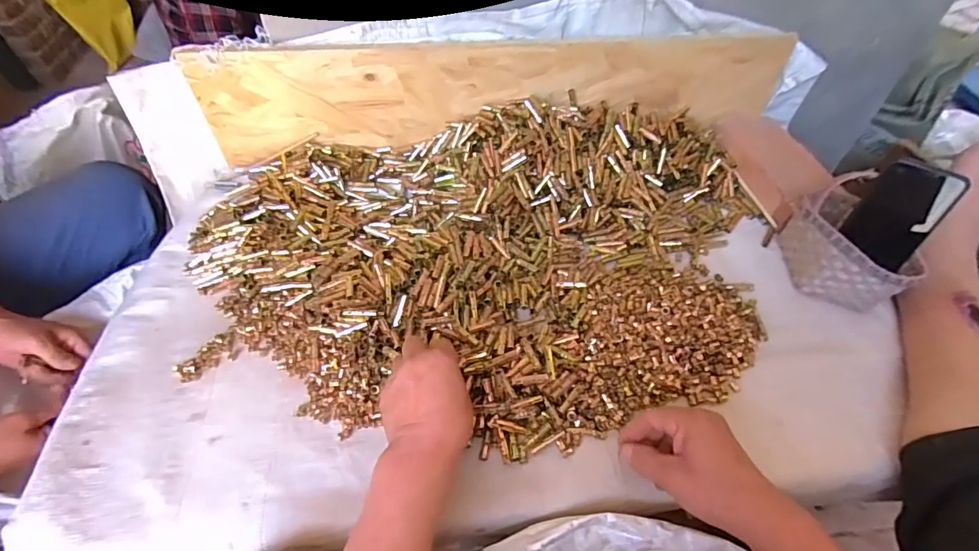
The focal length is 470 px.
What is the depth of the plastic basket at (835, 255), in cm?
59.1
